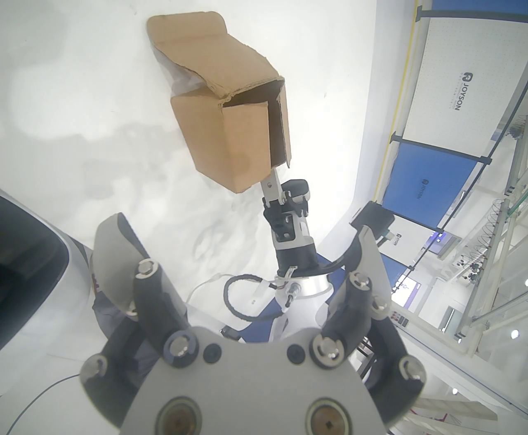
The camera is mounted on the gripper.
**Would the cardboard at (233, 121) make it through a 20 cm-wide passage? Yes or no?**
yes

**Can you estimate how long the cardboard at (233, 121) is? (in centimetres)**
roughly 16.7 cm

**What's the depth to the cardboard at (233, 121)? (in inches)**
roughly 6.0 in

